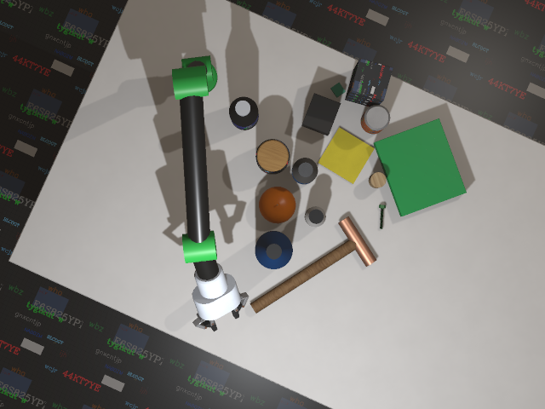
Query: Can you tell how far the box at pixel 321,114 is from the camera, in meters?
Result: It's roughly 3.12m from the lens.
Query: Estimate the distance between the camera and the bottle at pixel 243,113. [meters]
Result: Approximately 2.95m.
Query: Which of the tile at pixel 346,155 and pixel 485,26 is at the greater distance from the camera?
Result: Pixel 485,26 sits farther back.
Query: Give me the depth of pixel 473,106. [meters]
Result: Roughly 3.97m from the viewpoint.
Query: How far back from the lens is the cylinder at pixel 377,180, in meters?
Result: It's roughly 3.11m from the lens.
